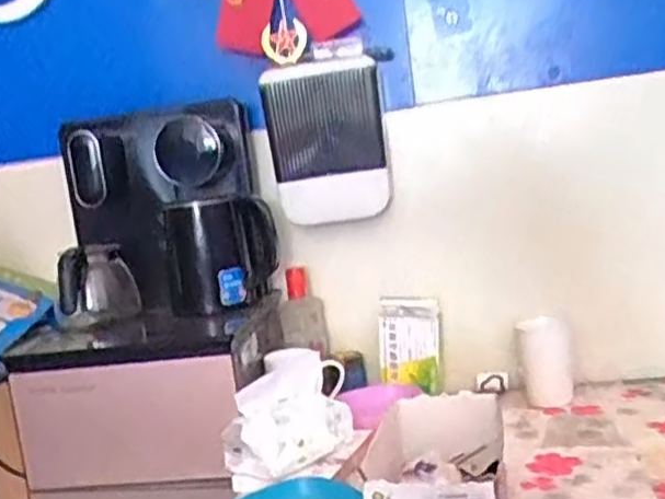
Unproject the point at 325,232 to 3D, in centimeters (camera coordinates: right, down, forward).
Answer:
(-1.0, -2.5, 117.7)

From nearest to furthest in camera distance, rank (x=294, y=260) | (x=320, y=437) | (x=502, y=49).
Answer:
(x=320, y=437) → (x=502, y=49) → (x=294, y=260)

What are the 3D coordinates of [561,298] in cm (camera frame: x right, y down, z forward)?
(38.9, 8.3, 135.7)

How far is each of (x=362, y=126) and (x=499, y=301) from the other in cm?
44.4

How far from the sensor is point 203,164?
3.689 feet

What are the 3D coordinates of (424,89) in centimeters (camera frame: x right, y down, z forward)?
(14.4, -25.1, 124.6)

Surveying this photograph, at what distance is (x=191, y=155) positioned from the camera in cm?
113.1

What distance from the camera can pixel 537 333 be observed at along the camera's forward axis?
1.16 m

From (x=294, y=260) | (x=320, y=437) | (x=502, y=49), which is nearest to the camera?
(x=320, y=437)

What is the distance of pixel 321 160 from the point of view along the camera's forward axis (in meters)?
1.11

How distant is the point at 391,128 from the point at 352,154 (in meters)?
0.08

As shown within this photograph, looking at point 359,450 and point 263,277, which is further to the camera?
point 263,277

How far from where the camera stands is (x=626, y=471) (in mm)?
899

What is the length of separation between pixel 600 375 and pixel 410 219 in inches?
15.22

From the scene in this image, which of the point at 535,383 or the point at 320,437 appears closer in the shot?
the point at 320,437

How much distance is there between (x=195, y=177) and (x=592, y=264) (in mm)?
651

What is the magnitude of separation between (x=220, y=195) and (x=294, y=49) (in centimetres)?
22.8

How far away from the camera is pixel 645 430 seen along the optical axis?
39.85 inches

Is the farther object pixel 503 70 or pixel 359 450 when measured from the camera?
pixel 503 70

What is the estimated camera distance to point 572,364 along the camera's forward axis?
1216mm

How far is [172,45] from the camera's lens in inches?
47.70

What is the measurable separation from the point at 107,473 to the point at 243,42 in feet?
2.06

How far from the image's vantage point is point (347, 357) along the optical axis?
1.22m
